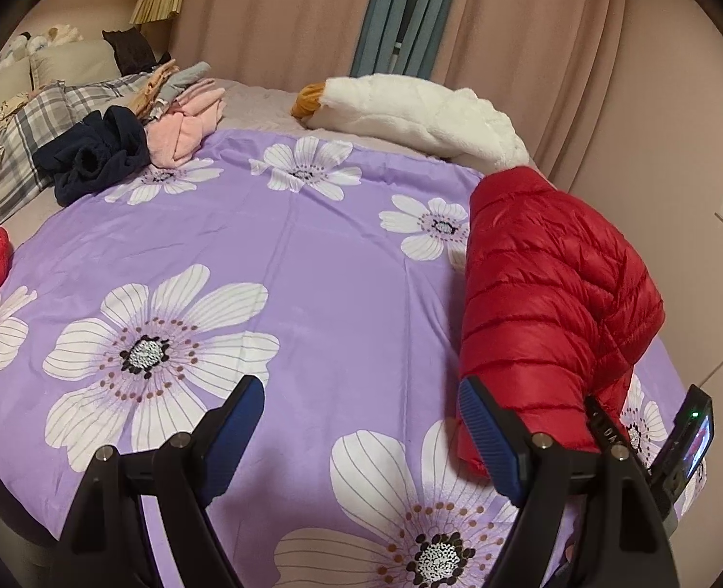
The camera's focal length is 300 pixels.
From the camera's viewpoint, is pixel [343, 217] closer in than pixel [347, 409]? -> No.
I want to know how far pixel [609, 218] is from the camera. -> About 953 mm.
whats closer to the camera pixel [478, 431] or pixel [538, 375] -> Pixel [478, 431].
depth of pixel [271, 400] -> About 210 mm.
Less than 180 mm between the lens and pixel [145, 129]? -> No.
